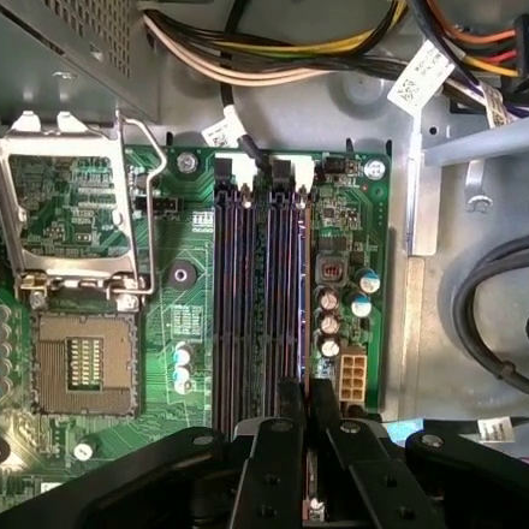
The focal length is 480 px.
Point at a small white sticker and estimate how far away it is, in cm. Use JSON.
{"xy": [431, 66], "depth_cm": 15.3}
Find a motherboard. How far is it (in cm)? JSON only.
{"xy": [24, 384], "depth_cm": 18.9}
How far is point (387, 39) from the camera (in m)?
0.178
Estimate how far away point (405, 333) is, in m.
0.204
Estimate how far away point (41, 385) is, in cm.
18.8
